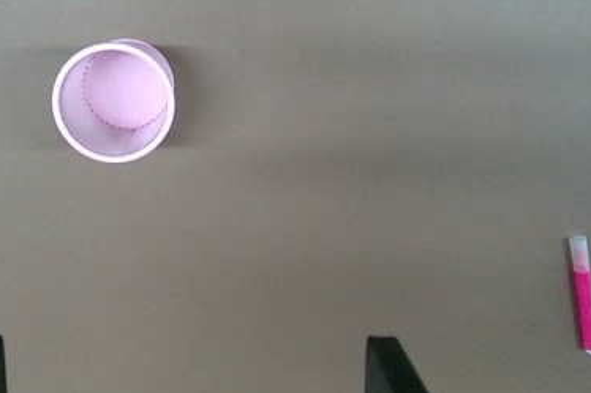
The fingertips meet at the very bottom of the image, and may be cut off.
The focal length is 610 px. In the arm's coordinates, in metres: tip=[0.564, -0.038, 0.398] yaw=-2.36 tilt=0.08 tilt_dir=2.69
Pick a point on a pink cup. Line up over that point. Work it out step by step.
Pink cup: at (112, 97)
Spot straight below the gripper: (200, 139)
Offset right in the image ≈ -0.077 m
Offset up in the image ≈ 0.042 m
Image right, in the arm's axes = (cos(yaw), sin(yaw)) = (cos(-2.36), sin(-2.36)) = (-0.710, -0.704)
Image up, in the arm's axes = (-sin(yaw), cos(yaw)) = (0.704, -0.710)
Move = offset right × image right + offset up × image up = -0.077 × (-0.710, -0.704) + 0.042 × (0.704, -0.710) = (0.084, 0.024) m
Goal = tip + move = (0.564, -0.038) + (0.084, 0.024) = (0.648, -0.014) m
Distance to move = √(0.084² + 0.024²) = 0.087 m
Lined up to begin with (within 0.02 m)? 0.087 ≥ 0.02, so no
